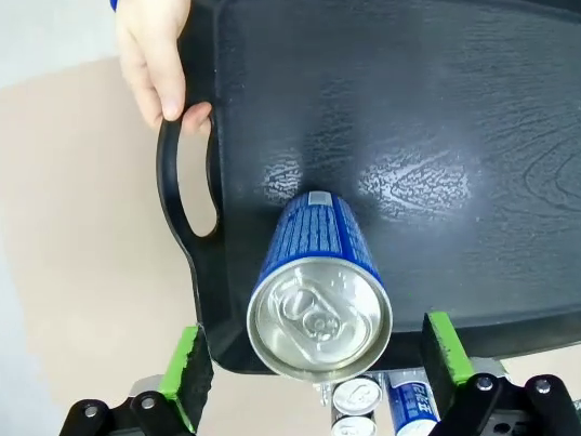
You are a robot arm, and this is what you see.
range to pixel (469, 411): 8.2 centimetres.
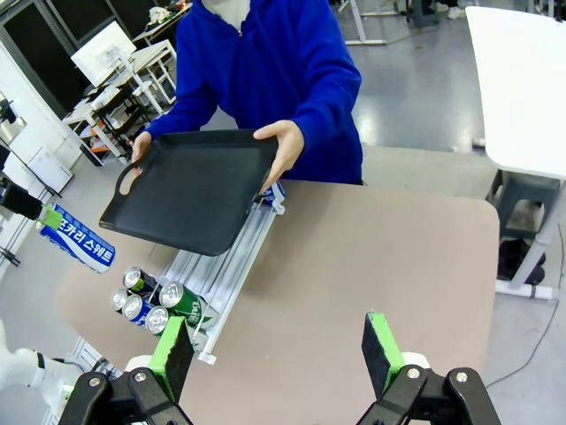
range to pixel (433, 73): 231.3 centimetres.
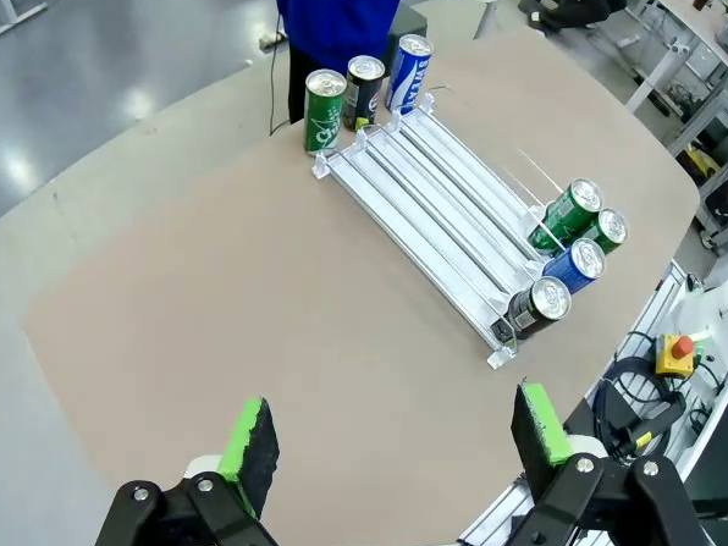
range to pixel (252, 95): 183.2 centimetres.
